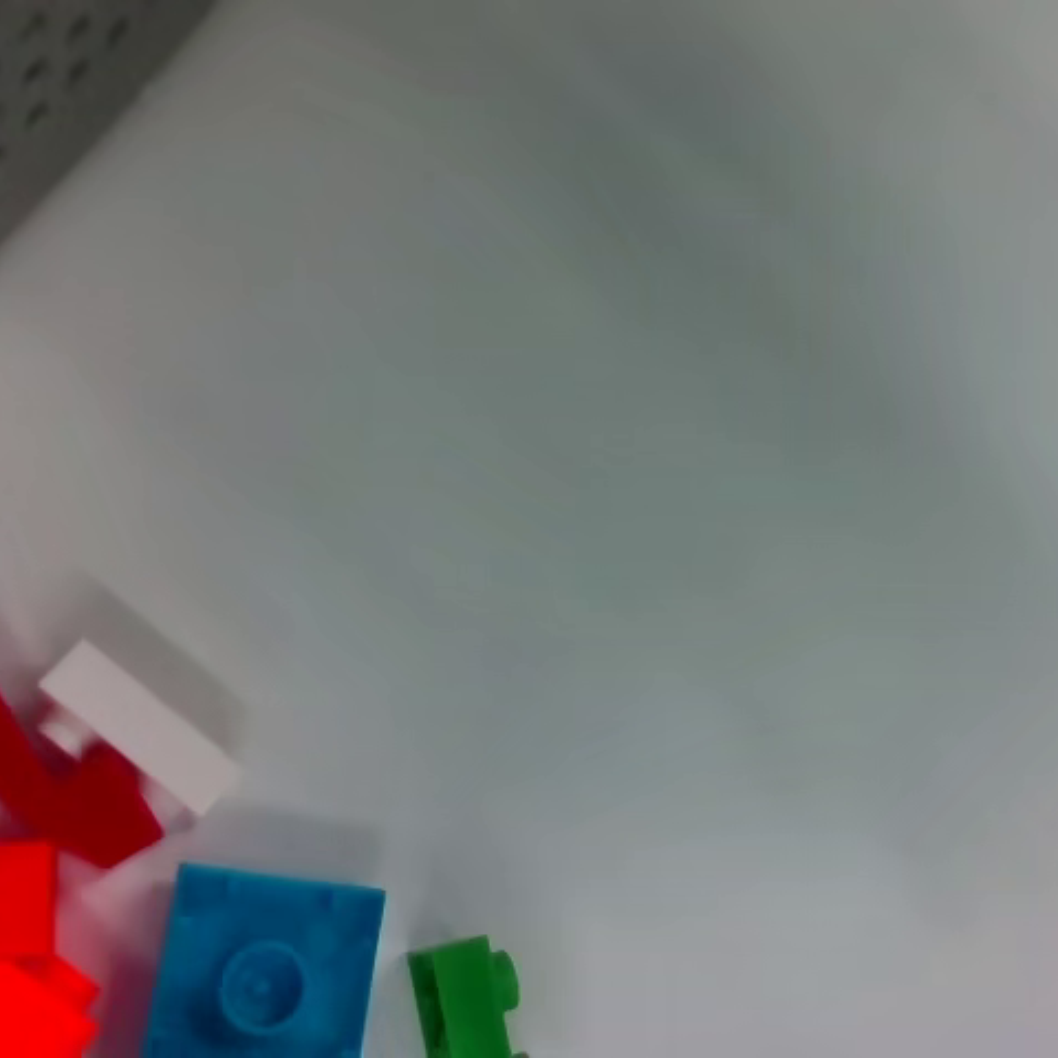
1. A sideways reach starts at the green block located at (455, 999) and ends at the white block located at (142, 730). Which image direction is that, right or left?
left
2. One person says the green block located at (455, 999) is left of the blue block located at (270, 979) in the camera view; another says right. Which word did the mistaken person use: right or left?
left
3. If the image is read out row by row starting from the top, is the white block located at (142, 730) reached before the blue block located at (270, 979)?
yes
